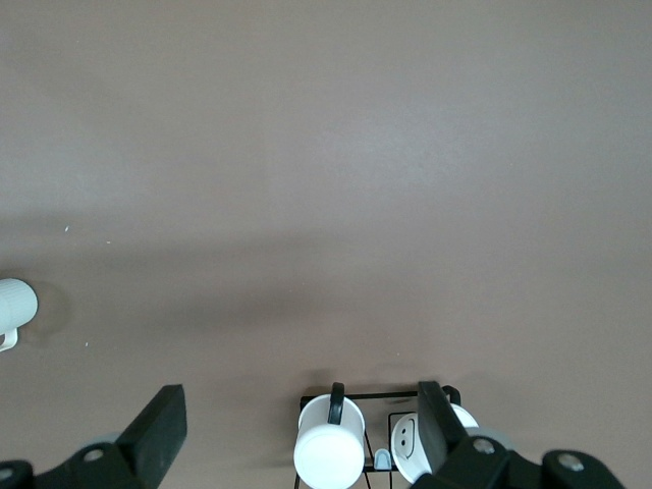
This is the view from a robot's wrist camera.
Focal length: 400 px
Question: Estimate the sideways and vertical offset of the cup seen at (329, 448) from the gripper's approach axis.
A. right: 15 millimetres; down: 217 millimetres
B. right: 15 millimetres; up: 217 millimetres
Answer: A.

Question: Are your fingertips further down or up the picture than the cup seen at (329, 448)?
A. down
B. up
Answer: B.

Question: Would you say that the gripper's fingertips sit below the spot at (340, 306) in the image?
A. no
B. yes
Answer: B.

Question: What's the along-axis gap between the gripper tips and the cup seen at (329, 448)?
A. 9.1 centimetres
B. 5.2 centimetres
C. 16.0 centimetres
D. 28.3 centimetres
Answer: D.

